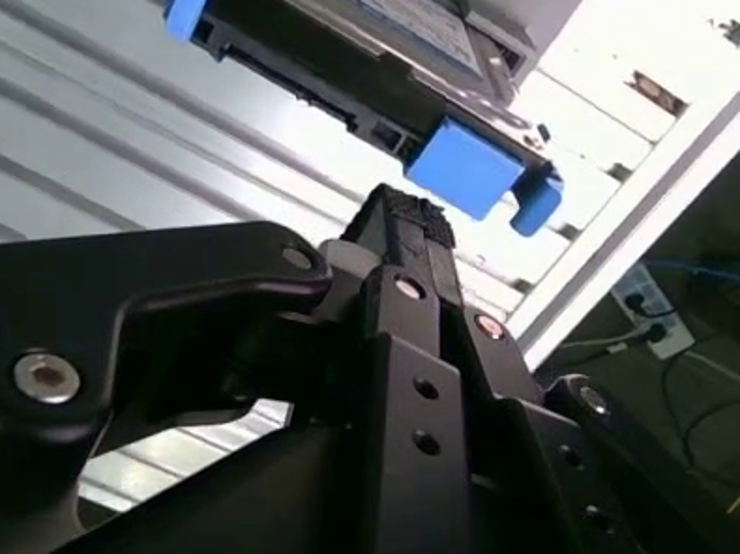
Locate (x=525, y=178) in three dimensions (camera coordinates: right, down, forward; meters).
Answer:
(0.042, -0.027, 0.204)

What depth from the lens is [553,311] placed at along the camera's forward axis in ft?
1.370

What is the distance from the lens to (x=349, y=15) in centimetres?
19.7

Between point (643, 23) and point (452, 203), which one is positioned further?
point (643, 23)

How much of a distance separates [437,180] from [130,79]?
8.27 inches

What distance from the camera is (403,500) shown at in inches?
3.00

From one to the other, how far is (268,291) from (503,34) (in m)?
0.220

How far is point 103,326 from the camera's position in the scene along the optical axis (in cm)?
8.2

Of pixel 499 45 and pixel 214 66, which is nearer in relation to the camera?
pixel 499 45

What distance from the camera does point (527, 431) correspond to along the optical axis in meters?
0.100

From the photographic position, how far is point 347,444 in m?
0.091

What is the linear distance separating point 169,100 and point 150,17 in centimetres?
3.9

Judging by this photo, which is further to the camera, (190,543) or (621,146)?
(621,146)

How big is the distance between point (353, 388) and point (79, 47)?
0.301m

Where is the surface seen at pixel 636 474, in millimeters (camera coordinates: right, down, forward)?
(39, 29, 109)

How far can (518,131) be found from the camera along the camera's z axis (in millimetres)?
206

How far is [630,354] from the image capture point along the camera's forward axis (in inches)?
56.60

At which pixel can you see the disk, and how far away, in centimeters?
(356, 17), 19.9 centimeters
